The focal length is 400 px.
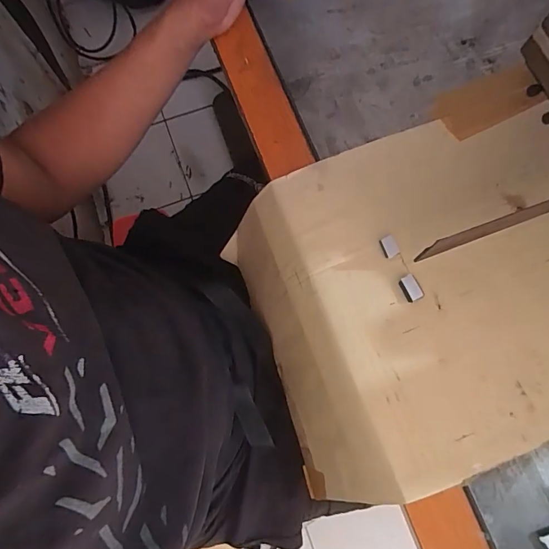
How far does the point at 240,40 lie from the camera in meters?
0.450

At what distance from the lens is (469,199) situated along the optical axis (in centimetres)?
38.9

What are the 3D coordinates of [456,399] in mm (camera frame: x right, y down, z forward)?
(154, 106, 339)

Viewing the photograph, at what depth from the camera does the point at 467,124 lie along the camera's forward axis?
0.409 m

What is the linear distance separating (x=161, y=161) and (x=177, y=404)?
1151 mm

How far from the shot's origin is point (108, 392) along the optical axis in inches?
11.09

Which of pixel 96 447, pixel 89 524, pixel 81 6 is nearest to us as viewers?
pixel 89 524

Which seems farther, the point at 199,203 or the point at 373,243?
the point at 199,203

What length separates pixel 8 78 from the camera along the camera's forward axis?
975mm

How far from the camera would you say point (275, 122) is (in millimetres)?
410

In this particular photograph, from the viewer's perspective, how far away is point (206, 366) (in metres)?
0.355

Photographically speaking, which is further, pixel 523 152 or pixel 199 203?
pixel 199 203

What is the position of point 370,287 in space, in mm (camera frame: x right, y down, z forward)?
(87, 12, 364)

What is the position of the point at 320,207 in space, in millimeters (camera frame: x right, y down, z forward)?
(45, -65, 388)

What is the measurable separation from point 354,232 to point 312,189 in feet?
0.200

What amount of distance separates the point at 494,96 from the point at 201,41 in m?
0.317

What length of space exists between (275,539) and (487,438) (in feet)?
0.846

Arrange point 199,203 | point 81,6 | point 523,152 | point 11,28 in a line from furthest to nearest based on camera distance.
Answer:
point 81,6, point 11,28, point 199,203, point 523,152

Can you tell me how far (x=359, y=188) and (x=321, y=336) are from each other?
0.486ft

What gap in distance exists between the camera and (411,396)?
0.342 m

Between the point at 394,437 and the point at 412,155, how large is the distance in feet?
0.870

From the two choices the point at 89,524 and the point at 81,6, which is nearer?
the point at 89,524

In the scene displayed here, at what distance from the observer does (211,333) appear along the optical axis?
0.411 meters
